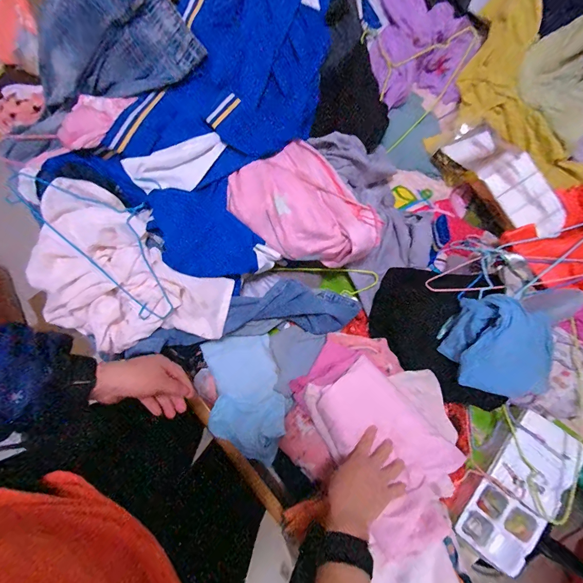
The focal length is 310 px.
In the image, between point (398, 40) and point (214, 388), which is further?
point (398, 40)

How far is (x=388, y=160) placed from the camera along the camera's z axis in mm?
783

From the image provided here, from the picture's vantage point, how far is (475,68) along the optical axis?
787 mm

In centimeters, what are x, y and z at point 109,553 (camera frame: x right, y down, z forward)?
(-17.5, 25.3, 30.2)

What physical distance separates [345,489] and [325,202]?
1.594ft

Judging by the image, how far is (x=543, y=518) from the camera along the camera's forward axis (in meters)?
0.568

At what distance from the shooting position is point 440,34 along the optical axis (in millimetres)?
761

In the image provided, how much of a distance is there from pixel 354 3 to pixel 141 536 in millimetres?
1025

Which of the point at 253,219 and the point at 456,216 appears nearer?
the point at 253,219

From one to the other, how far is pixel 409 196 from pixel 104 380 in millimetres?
740

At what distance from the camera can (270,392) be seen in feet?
2.066

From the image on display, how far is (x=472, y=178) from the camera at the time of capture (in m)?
0.732

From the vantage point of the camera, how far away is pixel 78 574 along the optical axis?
286mm

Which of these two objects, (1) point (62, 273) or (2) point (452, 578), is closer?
(2) point (452, 578)

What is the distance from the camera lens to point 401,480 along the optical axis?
0.474 metres

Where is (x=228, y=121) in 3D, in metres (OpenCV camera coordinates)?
(-0.126, -0.337, 0.620)

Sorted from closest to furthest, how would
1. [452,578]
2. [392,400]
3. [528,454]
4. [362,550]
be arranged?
1. [362,550]
2. [452,578]
3. [392,400]
4. [528,454]

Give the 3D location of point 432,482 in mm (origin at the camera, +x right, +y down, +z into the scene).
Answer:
(211, 285, 468)

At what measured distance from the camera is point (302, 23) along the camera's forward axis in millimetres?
640

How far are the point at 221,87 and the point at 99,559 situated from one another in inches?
28.75

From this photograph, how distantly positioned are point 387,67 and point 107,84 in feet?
2.033

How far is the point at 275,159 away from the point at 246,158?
60mm

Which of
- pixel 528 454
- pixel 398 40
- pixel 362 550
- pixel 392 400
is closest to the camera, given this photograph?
pixel 362 550
